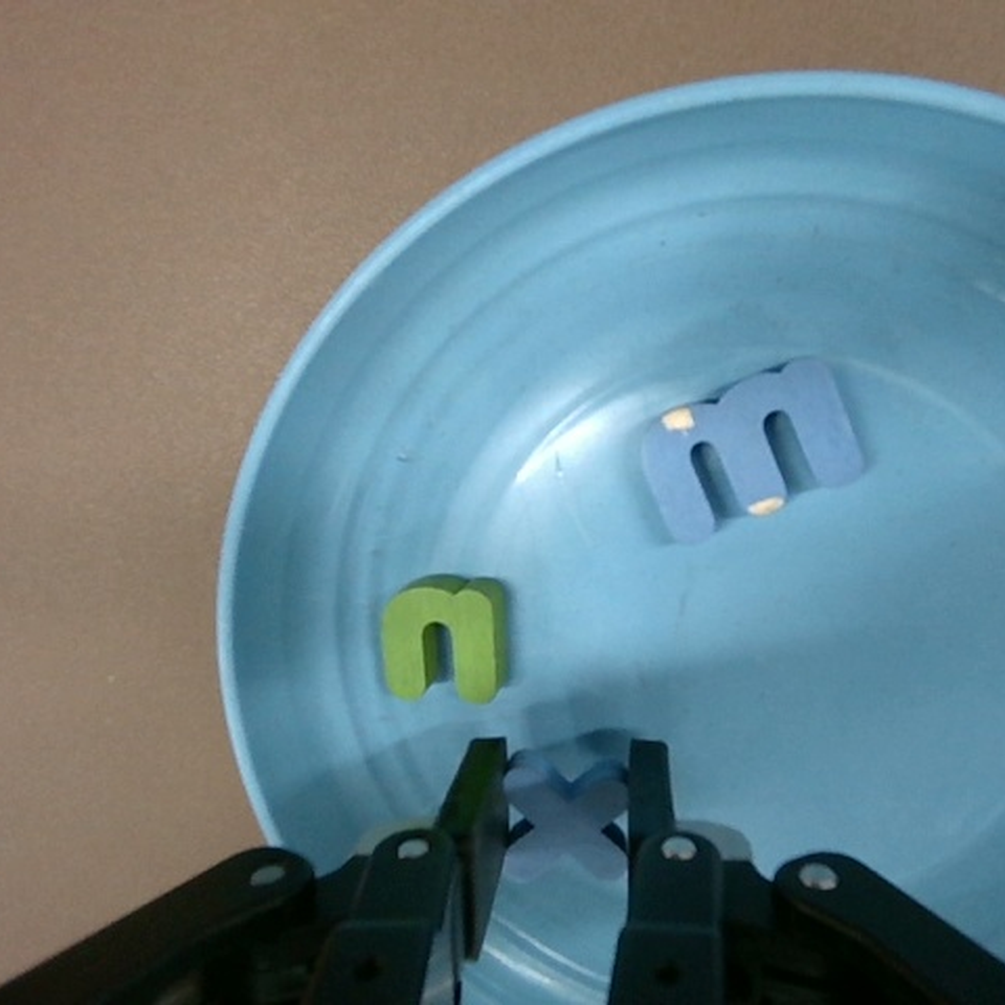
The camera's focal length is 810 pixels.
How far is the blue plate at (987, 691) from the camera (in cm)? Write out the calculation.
Physical size ~ 13.9 cm
Edges: (739, 827), (873, 77)
Size in the image = sqrt((873 - 739)**2 + (827 - 77)**2) = 762 px
Distance from the camera = focal length * physical size / size in the image = 810 * 13.9 / 762 = 14.8 cm
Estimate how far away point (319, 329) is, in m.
0.13
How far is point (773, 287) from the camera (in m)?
0.14
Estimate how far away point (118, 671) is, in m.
0.18
